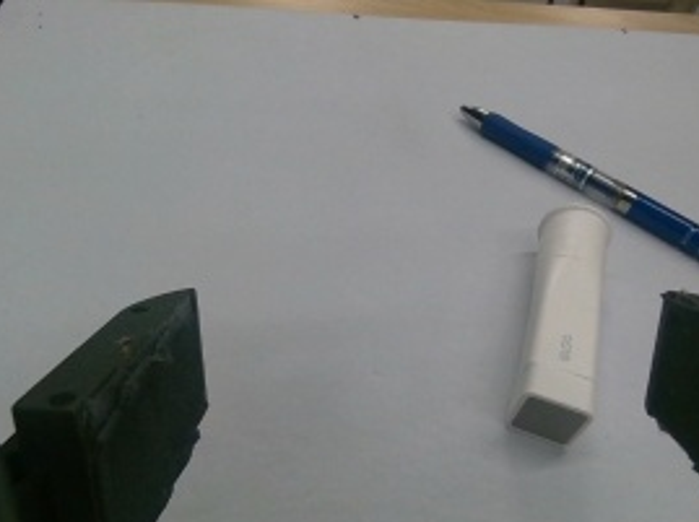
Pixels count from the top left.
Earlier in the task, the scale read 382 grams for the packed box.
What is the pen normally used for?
It is used for writing or drawing on paper.
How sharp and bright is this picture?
Slightly blurry and rather dim
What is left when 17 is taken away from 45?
Taking 17 away from 45 leaves 28.
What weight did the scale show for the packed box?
382 grams
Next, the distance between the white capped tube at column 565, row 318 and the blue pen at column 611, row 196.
10.3 cm
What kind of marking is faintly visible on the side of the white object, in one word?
Lettering
